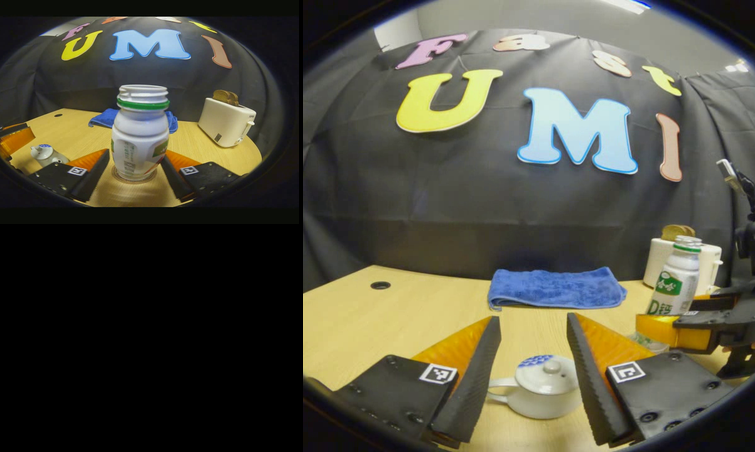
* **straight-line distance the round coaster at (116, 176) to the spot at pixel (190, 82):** 0.438m
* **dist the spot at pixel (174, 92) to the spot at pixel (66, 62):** 0.639m
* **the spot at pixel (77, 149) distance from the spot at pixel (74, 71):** 0.501m
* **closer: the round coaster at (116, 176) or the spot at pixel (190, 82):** the round coaster at (116, 176)
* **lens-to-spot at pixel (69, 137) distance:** 0.231m
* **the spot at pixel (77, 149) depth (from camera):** 0.184m
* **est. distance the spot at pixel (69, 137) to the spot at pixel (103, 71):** 0.360m
